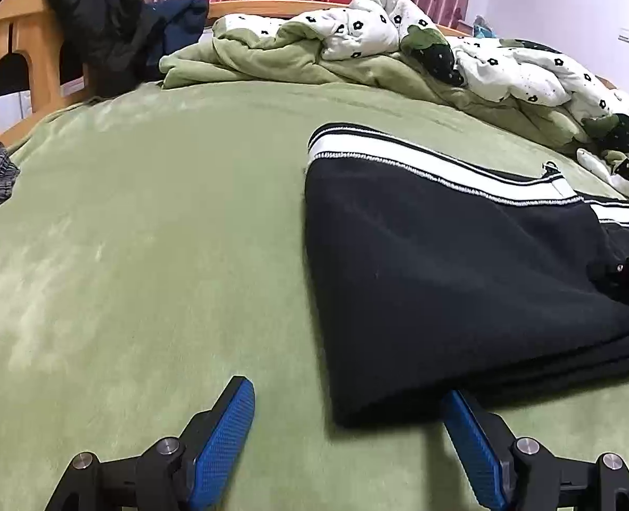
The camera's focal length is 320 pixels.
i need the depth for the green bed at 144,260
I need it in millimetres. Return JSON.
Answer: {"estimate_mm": 171}
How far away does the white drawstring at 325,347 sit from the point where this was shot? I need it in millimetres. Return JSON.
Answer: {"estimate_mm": null}
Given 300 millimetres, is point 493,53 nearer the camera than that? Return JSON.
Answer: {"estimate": false}
